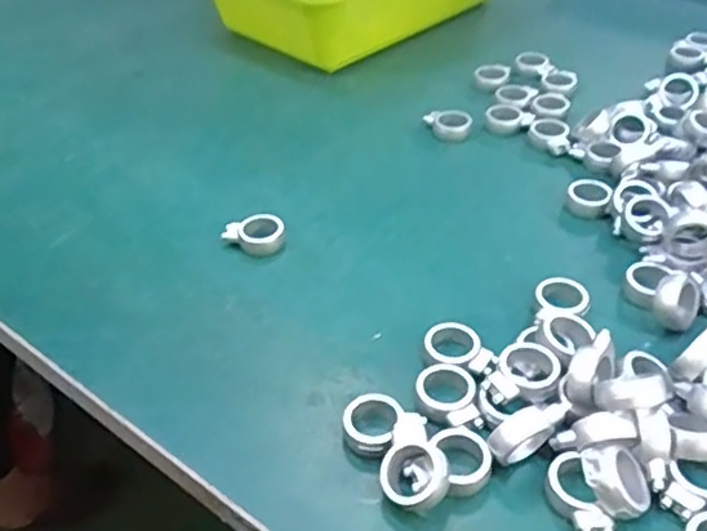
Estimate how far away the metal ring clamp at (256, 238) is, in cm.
40.5
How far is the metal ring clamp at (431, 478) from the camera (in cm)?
27.9
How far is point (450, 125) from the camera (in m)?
0.488
